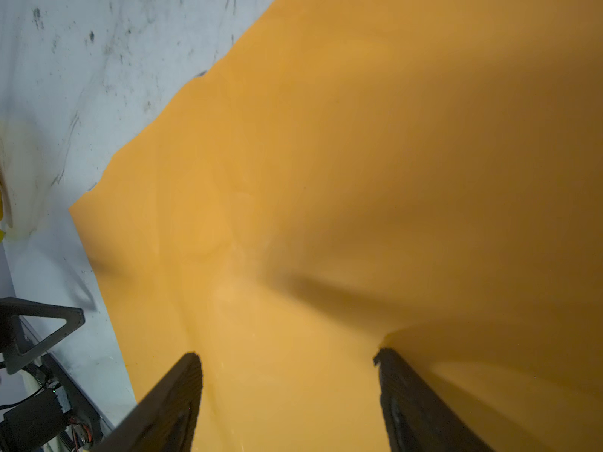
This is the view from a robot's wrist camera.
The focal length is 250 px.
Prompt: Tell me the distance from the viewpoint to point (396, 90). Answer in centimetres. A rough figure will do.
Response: 8 cm from the camera.

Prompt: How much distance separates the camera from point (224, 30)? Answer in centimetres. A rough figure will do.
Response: About 10 cm from the camera.

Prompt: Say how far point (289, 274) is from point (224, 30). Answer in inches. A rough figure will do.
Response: They're about 4 in apart.

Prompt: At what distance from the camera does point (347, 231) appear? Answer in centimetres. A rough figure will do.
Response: Close to 10 cm.

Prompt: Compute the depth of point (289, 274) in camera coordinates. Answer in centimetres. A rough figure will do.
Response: It's 11 cm away.

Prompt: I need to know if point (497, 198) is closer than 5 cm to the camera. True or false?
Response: false

